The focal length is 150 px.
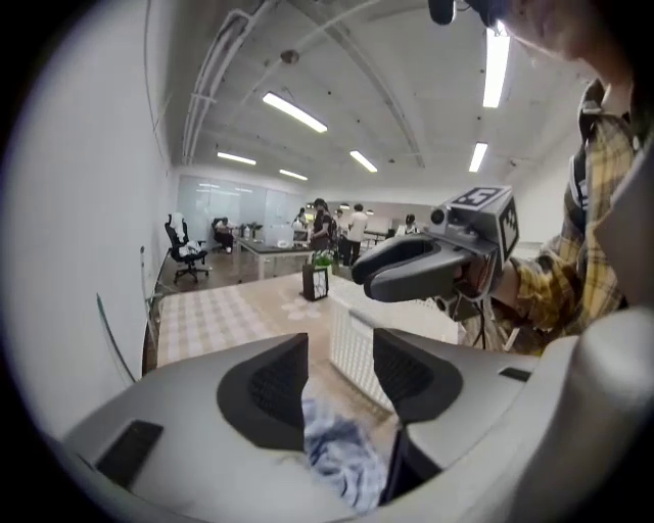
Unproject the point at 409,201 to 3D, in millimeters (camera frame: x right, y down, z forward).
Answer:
(2110, -1647, 4264)

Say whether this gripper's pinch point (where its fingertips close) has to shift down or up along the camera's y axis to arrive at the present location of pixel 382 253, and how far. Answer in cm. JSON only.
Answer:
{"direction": "up", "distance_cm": 5.6}

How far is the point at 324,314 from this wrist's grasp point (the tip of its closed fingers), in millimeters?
552

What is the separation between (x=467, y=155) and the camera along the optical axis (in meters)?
2.578

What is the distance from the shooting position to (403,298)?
11.3 centimetres

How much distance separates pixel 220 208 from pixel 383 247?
5571 mm

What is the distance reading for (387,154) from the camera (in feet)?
12.481

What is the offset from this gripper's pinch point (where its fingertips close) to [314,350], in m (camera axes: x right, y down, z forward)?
(-0.083, 0.233, 0.309)

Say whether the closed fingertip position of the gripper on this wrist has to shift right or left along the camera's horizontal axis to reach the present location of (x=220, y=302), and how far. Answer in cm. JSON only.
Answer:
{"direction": "left", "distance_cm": 51.9}

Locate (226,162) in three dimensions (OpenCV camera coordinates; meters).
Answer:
(-3.579, -2.976, 3.799)

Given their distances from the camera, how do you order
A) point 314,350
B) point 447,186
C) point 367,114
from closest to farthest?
point 314,350
point 367,114
point 447,186

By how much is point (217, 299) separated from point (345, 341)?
610 millimetres

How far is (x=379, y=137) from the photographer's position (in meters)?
3.035

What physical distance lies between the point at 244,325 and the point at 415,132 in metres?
3.833

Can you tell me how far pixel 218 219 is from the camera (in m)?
3.879

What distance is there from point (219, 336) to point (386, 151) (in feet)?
15.837

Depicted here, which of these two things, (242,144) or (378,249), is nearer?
(378,249)

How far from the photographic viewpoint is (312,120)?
1816 mm

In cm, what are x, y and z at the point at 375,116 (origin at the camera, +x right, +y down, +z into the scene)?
(70.3, -270.3, 232.8)

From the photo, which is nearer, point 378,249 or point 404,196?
point 378,249

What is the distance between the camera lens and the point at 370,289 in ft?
0.376

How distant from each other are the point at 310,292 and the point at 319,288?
0.168 feet

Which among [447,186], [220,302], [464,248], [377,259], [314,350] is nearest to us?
[464,248]

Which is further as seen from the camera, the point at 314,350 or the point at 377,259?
the point at 314,350

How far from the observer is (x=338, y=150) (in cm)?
404.7

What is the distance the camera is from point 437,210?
0.529 feet

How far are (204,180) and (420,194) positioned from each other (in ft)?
20.997
